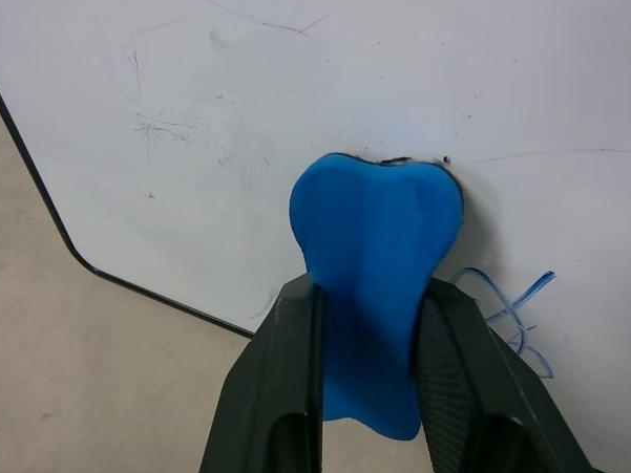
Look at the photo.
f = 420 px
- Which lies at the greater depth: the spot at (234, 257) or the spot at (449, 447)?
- For the spot at (234, 257) versus the spot at (449, 447), the deeper object is the spot at (234, 257).
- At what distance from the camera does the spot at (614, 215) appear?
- The spot at (614, 215) sits 0.082 m from the camera.
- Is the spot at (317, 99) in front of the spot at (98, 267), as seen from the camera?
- Yes
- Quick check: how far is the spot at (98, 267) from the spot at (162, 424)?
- distance from the spot at (98, 267) to the spot at (162, 424) is roughly 0.066 m
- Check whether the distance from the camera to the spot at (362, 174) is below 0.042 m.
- No
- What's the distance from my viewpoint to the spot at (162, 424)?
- From where the picture was taken, the spot at (162, 424) is about 0.150 m away.
